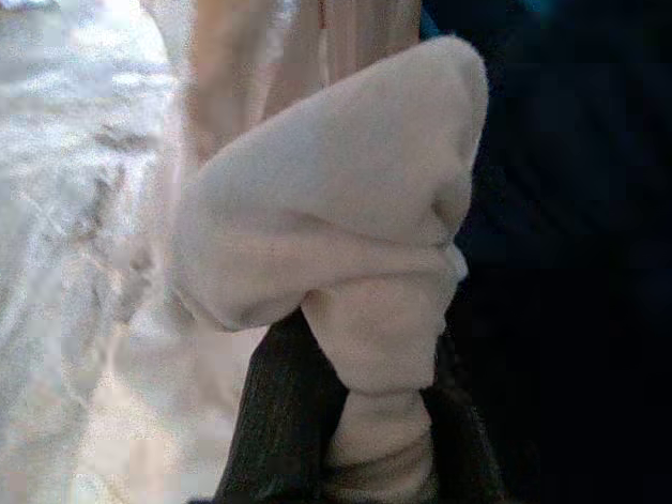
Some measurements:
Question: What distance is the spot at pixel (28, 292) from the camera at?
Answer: approx. 857 millimetres

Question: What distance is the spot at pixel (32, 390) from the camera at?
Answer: approx. 745 millimetres

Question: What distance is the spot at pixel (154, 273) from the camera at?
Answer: approx. 875 millimetres

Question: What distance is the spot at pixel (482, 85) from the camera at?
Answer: approx. 61 millimetres

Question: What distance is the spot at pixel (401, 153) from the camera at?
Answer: approx. 56 millimetres

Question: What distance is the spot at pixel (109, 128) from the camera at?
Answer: approx. 1150 millimetres

